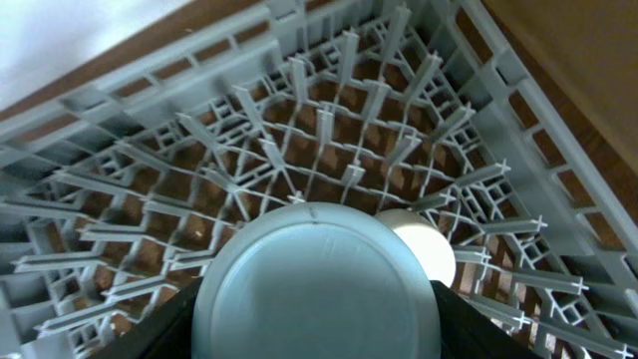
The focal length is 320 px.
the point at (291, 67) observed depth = 0.287 m.
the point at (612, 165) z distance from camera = 0.358 m.
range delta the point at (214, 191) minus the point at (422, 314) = 0.267 m.
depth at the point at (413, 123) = 0.356 m.
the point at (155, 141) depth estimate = 0.348 m.
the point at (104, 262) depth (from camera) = 0.320 m.
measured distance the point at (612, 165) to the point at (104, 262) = 0.553 m.
